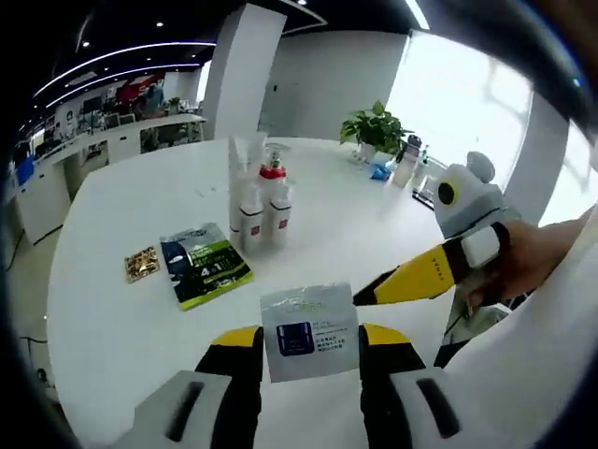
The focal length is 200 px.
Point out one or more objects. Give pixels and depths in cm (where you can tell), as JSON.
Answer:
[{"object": "white pillar", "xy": [233, 75], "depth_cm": 169.6}, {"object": "potted plant", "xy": [377, 126], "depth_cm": 83.7}, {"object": "white sleeve", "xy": [551, 375]}, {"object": "white table", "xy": [102, 310]}, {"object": "green-and-dark sachet", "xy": [205, 268], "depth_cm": 26.1}, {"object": "blue label", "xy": [296, 340], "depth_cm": 9.7}]

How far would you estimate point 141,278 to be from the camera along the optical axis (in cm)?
21.3

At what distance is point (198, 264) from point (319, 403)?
250mm

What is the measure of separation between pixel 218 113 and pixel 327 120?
148.3 centimetres

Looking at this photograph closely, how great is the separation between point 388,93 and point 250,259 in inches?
99.78

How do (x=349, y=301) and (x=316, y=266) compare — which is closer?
(x=349, y=301)

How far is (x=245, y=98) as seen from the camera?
2.050 metres

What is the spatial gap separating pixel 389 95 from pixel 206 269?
2.573 metres

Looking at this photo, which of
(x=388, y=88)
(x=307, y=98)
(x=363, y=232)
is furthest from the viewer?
(x=307, y=98)

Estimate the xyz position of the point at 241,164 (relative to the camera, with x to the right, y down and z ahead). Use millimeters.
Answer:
(-88, -97, 239)

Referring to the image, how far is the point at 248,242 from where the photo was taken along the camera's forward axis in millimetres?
292

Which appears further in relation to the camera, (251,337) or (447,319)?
(447,319)

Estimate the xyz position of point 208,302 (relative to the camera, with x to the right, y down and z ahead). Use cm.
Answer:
(-13.0, 8.5, 22.6)

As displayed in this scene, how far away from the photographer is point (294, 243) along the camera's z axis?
1.177ft

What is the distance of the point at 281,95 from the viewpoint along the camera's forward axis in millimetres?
2657

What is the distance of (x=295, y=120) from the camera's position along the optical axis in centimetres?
270.6

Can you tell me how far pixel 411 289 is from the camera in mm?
89

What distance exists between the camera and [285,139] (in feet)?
3.666
